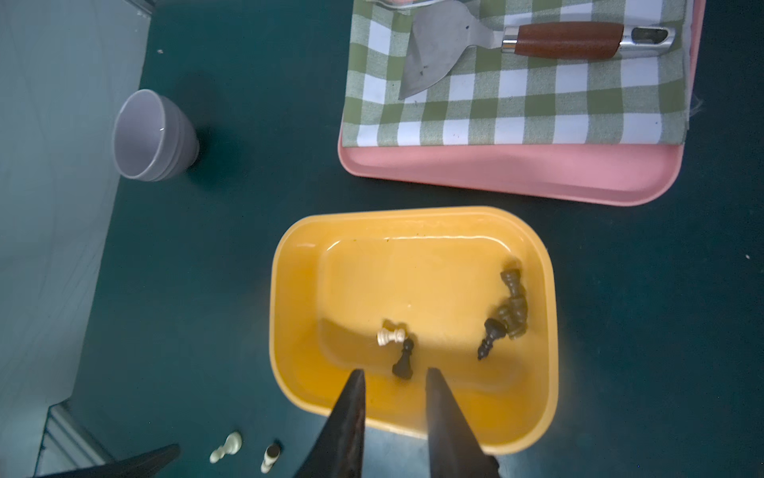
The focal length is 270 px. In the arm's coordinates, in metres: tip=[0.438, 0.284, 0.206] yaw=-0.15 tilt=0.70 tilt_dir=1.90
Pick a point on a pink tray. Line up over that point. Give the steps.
Pink tray: at (508, 174)
Going straight down, the gripper lands at: (455, 316)
Offset right in the picture ≈ 0.055 m
Offset up in the picture ≈ 0.127 m
Picture right, in the arm's axes = (cos(yaw), sin(yaw)) = (cos(-0.15), sin(-0.15)) = (0.989, -0.149)
Picture up, in the arm's axes = (-sin(yaw), cos(yaw)) = (0.149, 0.989)
Move = offset right · picture right + offset up · picture up = 0.055 · (0.989, -0.149) + 0.127 · (0.149, 0.989) = (0.073, 0.117) m
New position = tip + move = (0.438, 0.284) + (0.073, 0.117) = (0.511, 0.401) m
Distance to move = √(0.073² + 0.117²) = 0.138 m
Lined up before moving (within 0.02 m)? 0.138 ≥ 0.02, so no
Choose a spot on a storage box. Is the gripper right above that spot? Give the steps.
Storage box: at (285, 314)
Going straight down, the gripper lands at: (455, 316)
Offset right in the picture ≈ -0.163 m
Offset up in the picture ≈ 0.000 m
Picture right, in the arm's axes = (cos(yaw), sin(yaw)) = (cos(-0.15), sin(-0.15)) = (0.989, -0.149)
Picture up, in the arm's axes = (-sin(yaw), cos(yaw)) = (0.149, 0.989)
Move = offset right · picture right + offset up · picture up = -0.163 · (0.989, -0.149) + 0.000 · (0.149, 0.989) = (-0.161, 0.024) m
New position = tip + move = (0.438, 0.284) + (-0.161, 0.024) = (0.277, 0.308) m
Distance to move = √((-0.161)² + 0.024²) = 0.163 m
Lined up (within 0.02 m)? 0.163 ≥ 0.02, so no
